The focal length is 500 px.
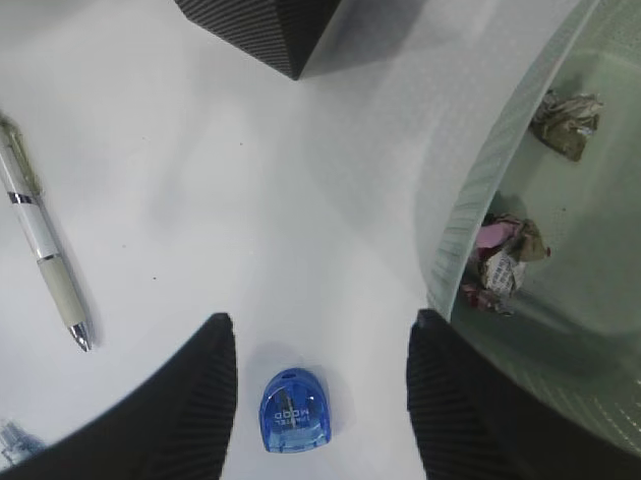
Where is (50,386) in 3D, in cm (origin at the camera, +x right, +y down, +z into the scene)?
(-15.0, 8.1, 28.4)

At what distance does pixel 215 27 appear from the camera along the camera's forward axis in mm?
259

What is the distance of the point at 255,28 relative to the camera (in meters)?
0.220

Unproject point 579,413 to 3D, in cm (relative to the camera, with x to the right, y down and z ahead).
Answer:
(13.5, 9.0, 26.6)

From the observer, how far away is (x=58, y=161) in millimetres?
280

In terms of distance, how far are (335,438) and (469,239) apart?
0.155 m

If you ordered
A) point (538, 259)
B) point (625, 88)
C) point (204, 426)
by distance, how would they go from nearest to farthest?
point (204, 426)
point (538, 259)
point (625, 88)

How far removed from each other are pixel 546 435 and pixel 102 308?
0.857ft

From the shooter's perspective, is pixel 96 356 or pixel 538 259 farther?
pixel 96 356

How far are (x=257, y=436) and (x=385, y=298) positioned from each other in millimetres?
104

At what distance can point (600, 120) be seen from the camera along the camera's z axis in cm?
27.2

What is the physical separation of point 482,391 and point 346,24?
0.241 meters

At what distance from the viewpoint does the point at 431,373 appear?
3.94 inches

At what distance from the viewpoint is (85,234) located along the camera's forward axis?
0.281 metres

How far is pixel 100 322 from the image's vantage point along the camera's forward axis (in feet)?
0.927

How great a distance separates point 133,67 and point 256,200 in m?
0.101

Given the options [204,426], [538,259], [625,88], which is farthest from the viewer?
[625,88]

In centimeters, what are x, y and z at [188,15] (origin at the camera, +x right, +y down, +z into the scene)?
(-7.1, -12.1, 26.7)

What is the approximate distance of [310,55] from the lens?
0.904 ft

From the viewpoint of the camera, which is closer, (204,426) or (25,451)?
(204,426)

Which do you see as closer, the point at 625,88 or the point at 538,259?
the point at 538,259

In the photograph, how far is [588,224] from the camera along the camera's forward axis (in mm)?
275

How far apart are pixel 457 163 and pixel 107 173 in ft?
0.640
